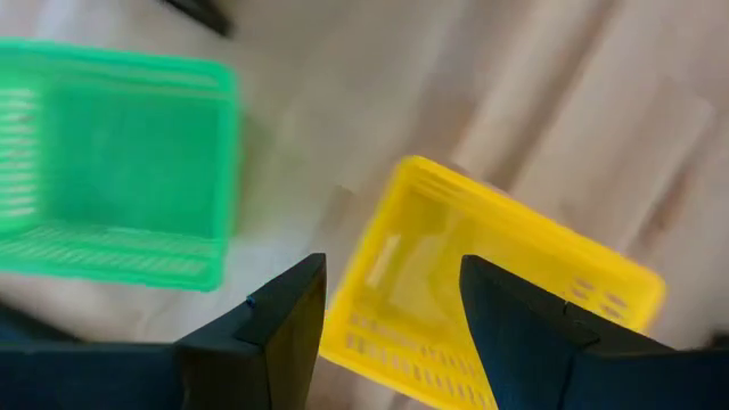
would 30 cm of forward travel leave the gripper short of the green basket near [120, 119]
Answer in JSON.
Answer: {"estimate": false}
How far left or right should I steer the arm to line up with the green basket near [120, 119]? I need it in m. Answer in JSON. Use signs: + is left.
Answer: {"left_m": 0.17}
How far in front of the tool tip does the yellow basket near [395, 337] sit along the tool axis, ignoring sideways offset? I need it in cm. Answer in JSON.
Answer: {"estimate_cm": 10}
